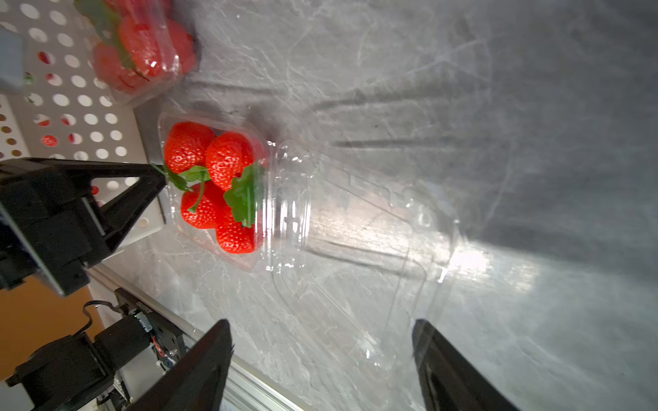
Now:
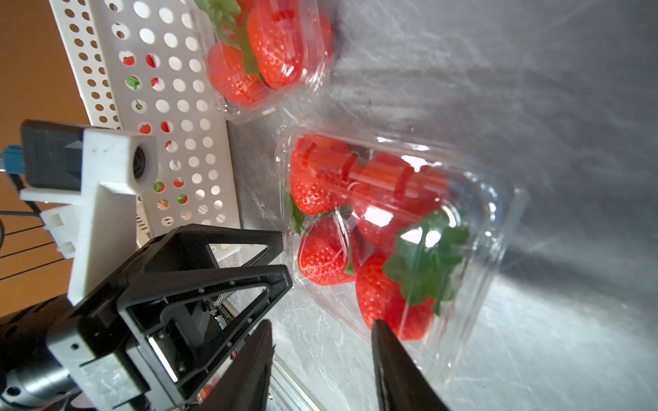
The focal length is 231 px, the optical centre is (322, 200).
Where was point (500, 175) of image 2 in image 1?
[292, 132]
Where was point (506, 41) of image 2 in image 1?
[278, 53]
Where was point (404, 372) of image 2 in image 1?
on the gripper
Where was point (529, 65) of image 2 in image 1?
[290, 67]
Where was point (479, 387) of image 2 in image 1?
[313, 278]
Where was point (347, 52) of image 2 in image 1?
[205, 55]
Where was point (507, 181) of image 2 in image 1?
[296, 134]
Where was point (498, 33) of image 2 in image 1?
[274, 48]
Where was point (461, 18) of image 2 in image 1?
[258, 38]
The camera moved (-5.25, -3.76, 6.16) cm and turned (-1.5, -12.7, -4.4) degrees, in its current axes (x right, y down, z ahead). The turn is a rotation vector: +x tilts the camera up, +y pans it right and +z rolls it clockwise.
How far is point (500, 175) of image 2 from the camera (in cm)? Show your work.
Same point in image 1: (292, 132)
Lens distortion: small
Corrected for the turn = (292, 132) rotated by (1.5, 12.7, 4.4) degrees = (349, 125)
Disparity in x = 349 - 500 = -151 px
Pixels from centre = 349 - 322 = 27 px
Depth = (focal length · move right - pixels from centre · move ahead) / disparity = (231 · (-5.25) - 27 · 6.16) / (-151) = (-1212.75 - 166.32) / (-151) = -1379.07 / (-151) = 9.1 cm
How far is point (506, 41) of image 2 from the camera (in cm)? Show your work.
Same point in image 1: (278, 53)
Lens distortion: small, but non-square pixels can throw off triangulation
Depth ≈ 8.0 cm
